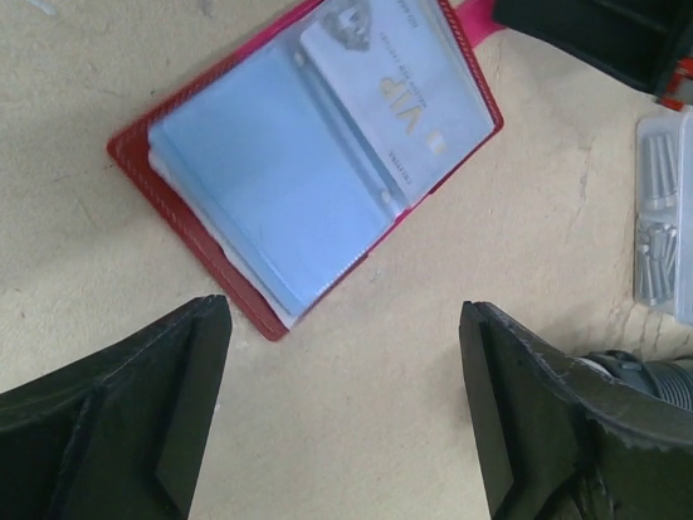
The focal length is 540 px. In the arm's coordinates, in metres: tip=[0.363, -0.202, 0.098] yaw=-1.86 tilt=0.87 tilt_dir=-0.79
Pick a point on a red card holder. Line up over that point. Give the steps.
Red card holder: at (128, 145)
Spot straight below the gripper: (249, 262)
Error right in the image ≈ -0.043 m
Error up in the image ≈ 0.047 m
Image right, in the arm's axes = (cos(yaw), sin(yaw)) = (cos(-1.86), sin(-1.86)) = (-0.285, -0.958)
Image up, in the arm's axes = (-sin(yaw), cos(yaw)) = (0.958, -0.285)
Move = error right · image right + error up · image up = -0.043 · (-0.285, -0.958) + 0.047 · (0.958, -0.285) = (0.057, 0.028) m
Target = tip + move = (0.363, -0.202) + (0.057, 0.028) = (0.420, -0.174) m
Distance to move = √(0.057² + 0.028²) = 0.064 m
Lined up before the move (within 0.02 m)? 0.064 ≥ 0.02, so no
